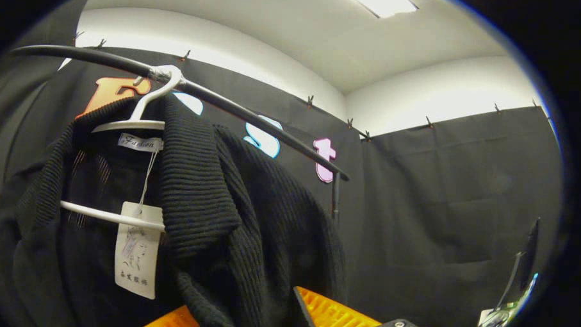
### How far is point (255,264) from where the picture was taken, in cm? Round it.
About 10 centimeters.

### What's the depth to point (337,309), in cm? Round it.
Roughly 8 centimeters from the viewpoint.

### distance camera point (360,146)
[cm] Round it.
146 centimeters, roughly.

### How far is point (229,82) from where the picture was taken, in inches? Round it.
It's 37 inches away.

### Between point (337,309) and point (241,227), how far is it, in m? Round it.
Somewhere around 0.08 meters.

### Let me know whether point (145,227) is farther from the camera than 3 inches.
yes

